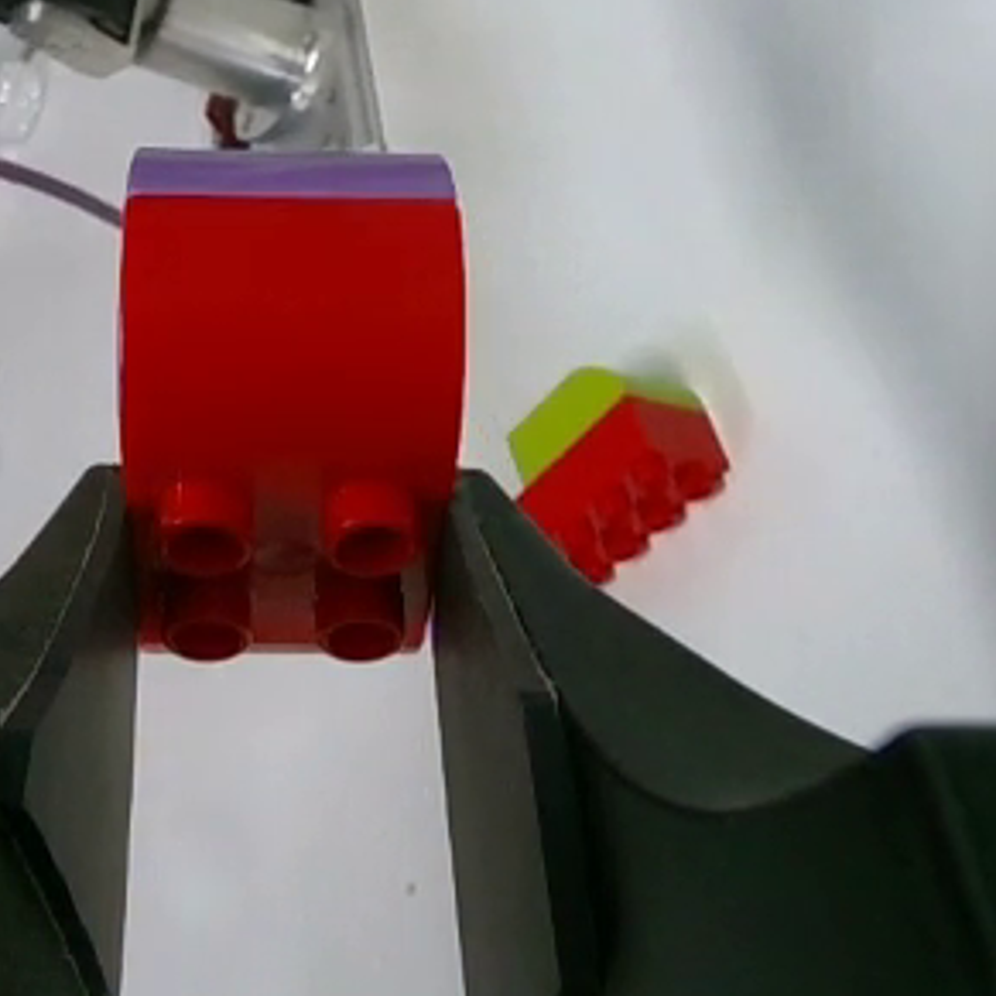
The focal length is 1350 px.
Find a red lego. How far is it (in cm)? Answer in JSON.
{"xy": [296, 296], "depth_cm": 12.3}
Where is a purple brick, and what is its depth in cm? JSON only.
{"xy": [364, 176], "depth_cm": 13.1}
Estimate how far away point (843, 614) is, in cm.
32.4
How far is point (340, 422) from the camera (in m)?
0.124
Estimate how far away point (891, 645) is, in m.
0.311
